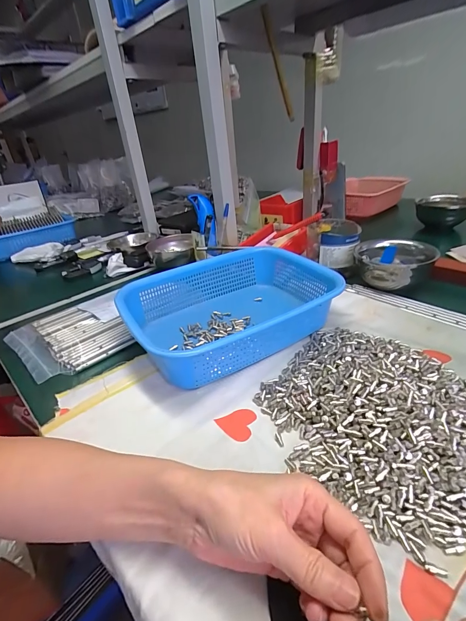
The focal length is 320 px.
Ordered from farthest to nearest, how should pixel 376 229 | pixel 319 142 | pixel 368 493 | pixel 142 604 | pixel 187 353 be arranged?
pixel 376 229 > pixel 319 142 > pixel 187 353 > pixel 368 493 > pixel 142 604

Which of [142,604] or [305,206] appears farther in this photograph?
[305,206]

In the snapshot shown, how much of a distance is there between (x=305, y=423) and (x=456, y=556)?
5.45 inches

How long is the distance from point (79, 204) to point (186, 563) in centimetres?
161.2

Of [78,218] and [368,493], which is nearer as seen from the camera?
[368,493]

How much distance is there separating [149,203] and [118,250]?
0.967ft

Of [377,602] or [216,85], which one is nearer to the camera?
[377,602]

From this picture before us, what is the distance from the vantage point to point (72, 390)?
394mm

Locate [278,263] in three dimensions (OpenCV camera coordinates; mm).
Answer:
(77, -79, 545)

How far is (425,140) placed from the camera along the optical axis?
1.227 m

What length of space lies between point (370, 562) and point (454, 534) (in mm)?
96

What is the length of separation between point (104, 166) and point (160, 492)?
5.508ft

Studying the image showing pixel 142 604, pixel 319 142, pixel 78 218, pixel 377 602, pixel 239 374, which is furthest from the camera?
pixel 78 218

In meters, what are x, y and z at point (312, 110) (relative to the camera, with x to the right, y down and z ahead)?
(0.176, -0.441, 0.704)

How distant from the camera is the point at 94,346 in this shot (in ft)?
1.507

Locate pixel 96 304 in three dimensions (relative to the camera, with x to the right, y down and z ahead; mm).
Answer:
(-237, -10, 557)

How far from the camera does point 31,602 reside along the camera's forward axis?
58.3 centimetres

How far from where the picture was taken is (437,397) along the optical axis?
315mm

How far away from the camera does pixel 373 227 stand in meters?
0.906

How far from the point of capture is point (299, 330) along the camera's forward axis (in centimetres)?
44.5

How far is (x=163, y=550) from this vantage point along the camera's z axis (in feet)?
0.754

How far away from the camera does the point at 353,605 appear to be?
0.156 m

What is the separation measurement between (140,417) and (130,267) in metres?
0.458
